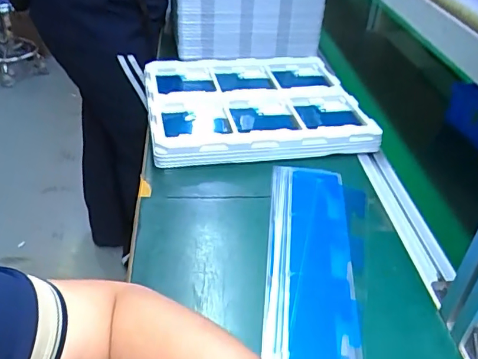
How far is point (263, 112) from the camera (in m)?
0.707
